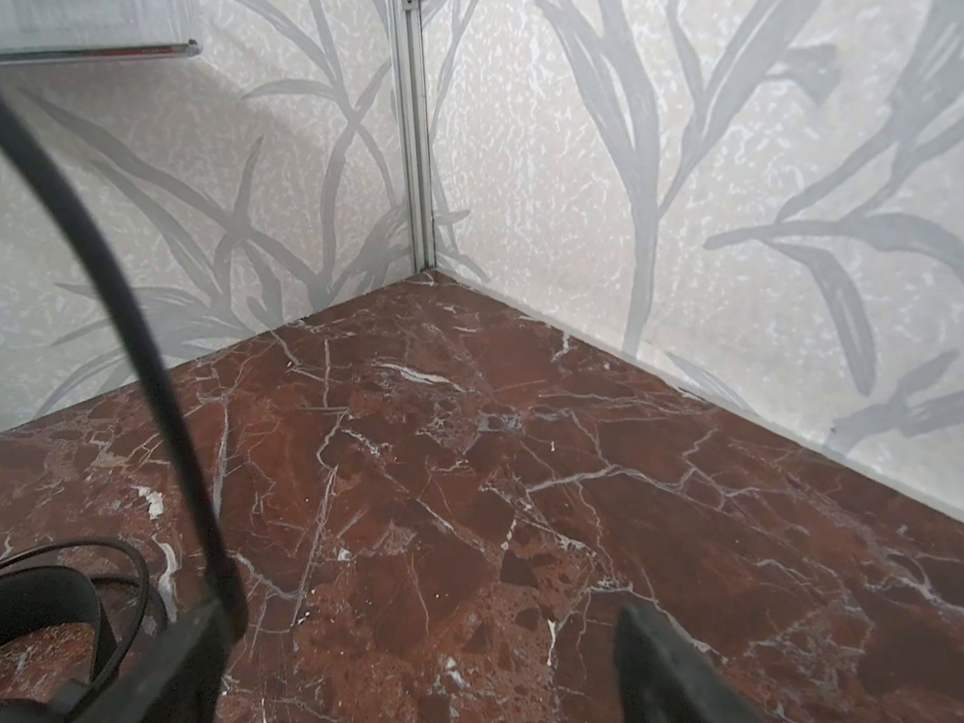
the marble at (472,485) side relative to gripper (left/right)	Right.
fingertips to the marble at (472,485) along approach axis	26.3 cm.
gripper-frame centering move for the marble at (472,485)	5.5 cm to the right, then 20.6 cm down.
